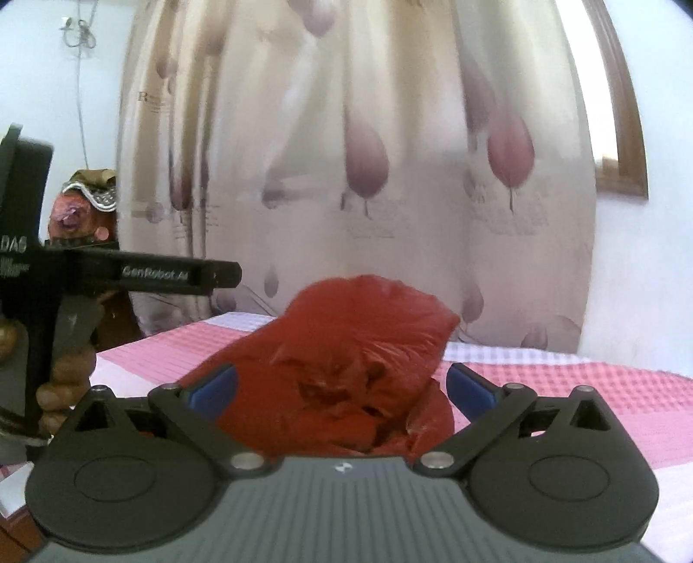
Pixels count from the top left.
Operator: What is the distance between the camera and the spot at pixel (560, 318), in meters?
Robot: 0.511 meters.
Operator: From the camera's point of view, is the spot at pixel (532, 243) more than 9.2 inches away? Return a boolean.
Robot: True
